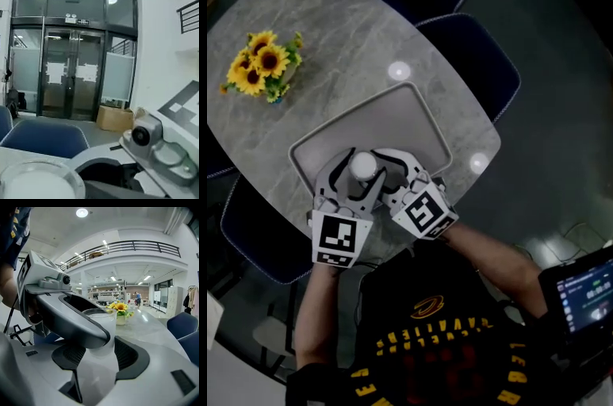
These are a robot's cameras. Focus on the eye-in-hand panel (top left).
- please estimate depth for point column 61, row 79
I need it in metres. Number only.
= 3.644
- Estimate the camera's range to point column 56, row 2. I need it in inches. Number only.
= 134.3
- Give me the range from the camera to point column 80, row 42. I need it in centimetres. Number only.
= 369.1
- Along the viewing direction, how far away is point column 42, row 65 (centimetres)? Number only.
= 342.3
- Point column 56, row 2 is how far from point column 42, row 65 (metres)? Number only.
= 1.898
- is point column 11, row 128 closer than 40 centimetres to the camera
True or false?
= False.
